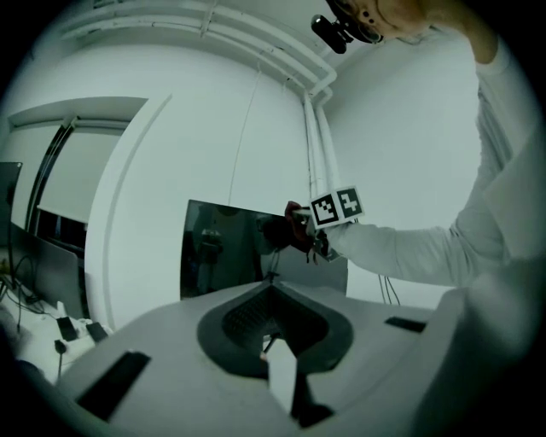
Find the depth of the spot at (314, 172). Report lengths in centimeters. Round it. I'd estimate 81 cm.
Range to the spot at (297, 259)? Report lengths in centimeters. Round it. I'd estimate 38 cm.
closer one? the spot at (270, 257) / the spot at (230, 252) The spot at (230, 252) is closer.
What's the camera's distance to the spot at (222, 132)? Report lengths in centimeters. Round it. Maybe 58 cm.
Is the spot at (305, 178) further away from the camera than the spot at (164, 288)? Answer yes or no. yes
